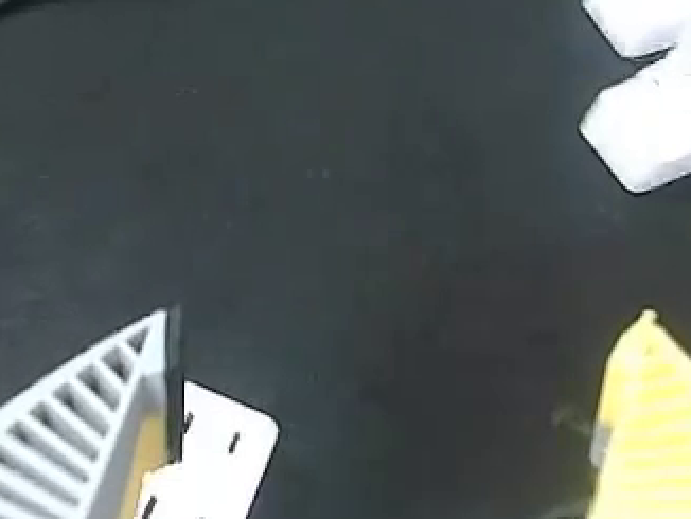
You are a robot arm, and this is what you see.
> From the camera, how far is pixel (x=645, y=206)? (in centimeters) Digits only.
30.4
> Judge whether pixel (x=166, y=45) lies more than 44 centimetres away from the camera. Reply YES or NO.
NO.
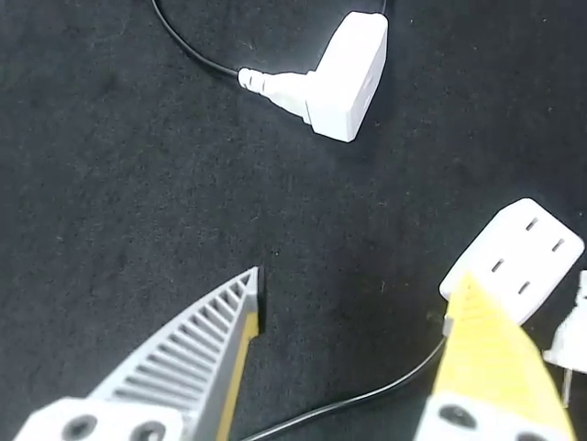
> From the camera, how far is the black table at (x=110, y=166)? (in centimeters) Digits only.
19.6
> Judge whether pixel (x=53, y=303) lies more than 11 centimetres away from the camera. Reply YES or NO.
YES.
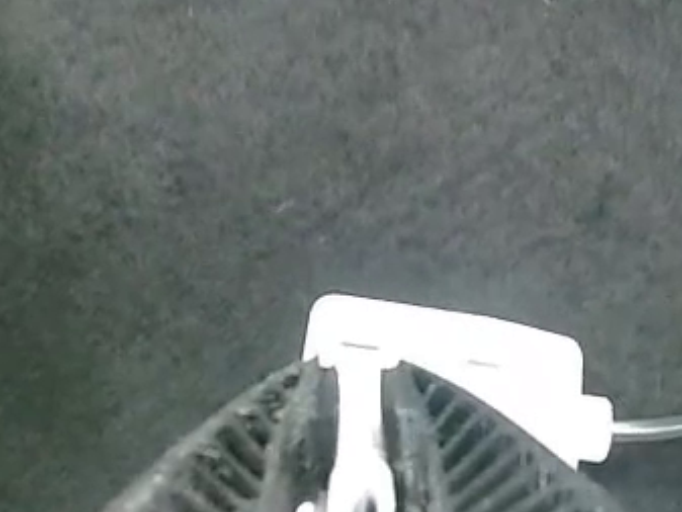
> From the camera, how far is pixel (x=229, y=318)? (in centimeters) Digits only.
17.5
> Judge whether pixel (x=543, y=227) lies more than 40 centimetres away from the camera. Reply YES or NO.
NO.
